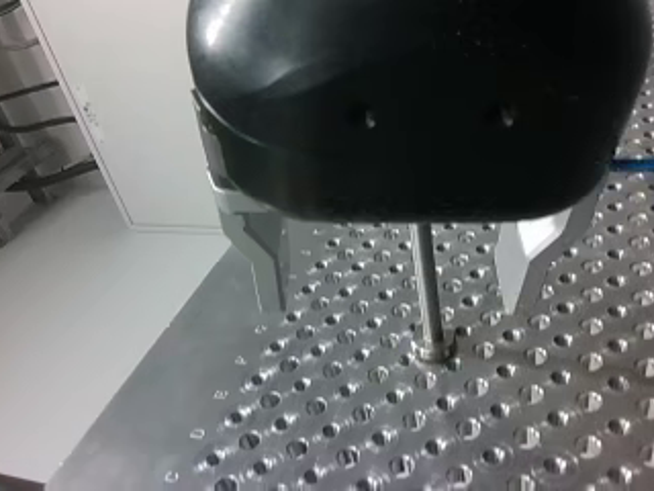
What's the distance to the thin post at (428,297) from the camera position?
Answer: around 24.2 cm
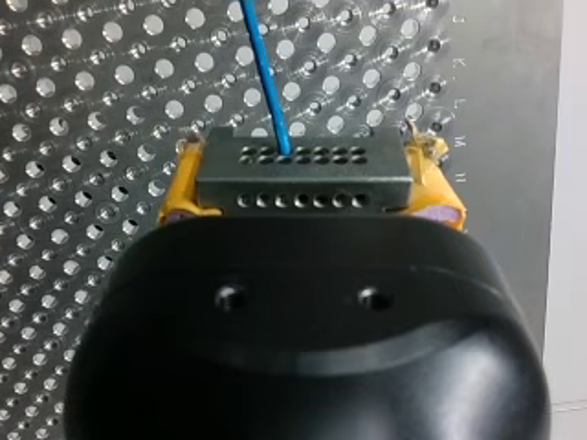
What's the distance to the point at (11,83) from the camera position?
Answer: around 27.2 cm
